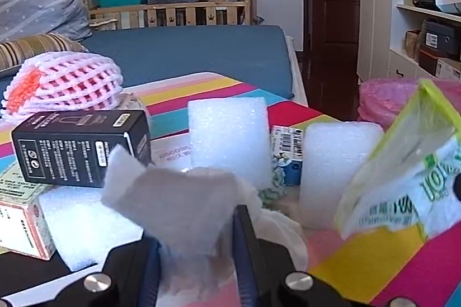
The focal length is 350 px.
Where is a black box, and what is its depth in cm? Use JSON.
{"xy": [80, 148], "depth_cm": 19.3}
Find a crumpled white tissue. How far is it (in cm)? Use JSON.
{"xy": [183, 207], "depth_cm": 10.8}
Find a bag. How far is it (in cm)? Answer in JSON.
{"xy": [413, 173], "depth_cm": 13.0}
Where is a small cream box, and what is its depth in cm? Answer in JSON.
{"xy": [15, 215], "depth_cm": 19.7}
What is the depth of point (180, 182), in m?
0.112
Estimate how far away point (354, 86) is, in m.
3.045
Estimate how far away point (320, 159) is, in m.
0.222
